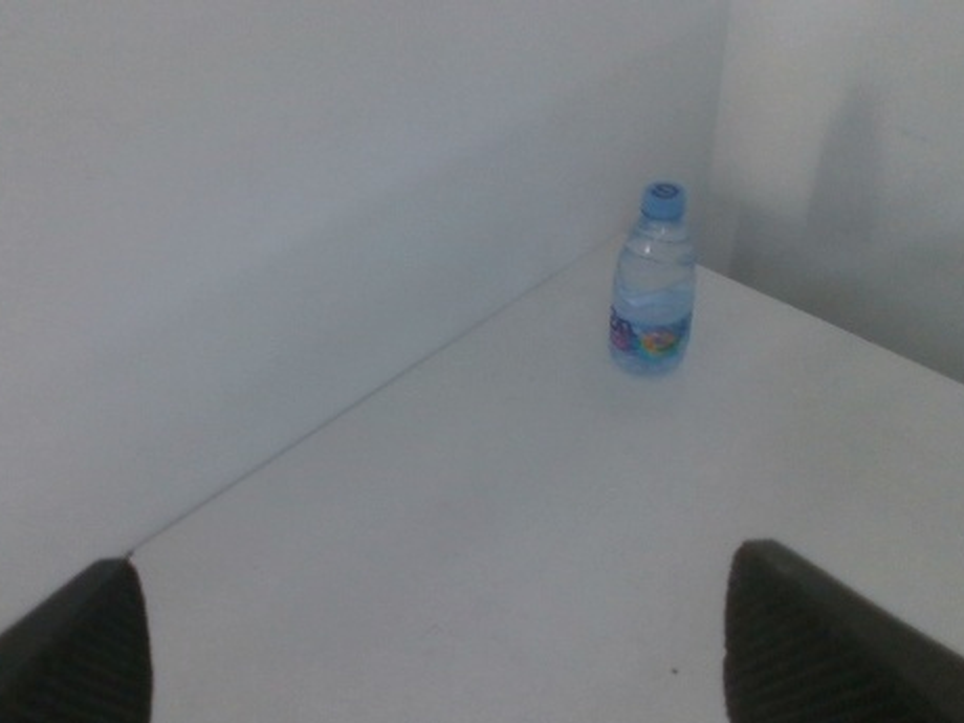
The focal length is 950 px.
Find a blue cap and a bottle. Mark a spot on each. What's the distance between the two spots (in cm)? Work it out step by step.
Blue cap: at (663, 195), depth ≈ 70.7 cm
Bottle: at (652, 275), depth ≈ 73.8 cm
Offset in the image plane ≈ 5.6 cm
Depth offset = 73.8 - 70.7 = 3.1 cm
Distance = sqrt(offset in the image plane^2 + depth offset^2) = sqrt(5.6^2 + 3.1^2) = 6.4 cm
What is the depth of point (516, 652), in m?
0.62
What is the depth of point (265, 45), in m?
0.59
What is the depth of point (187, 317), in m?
0.65
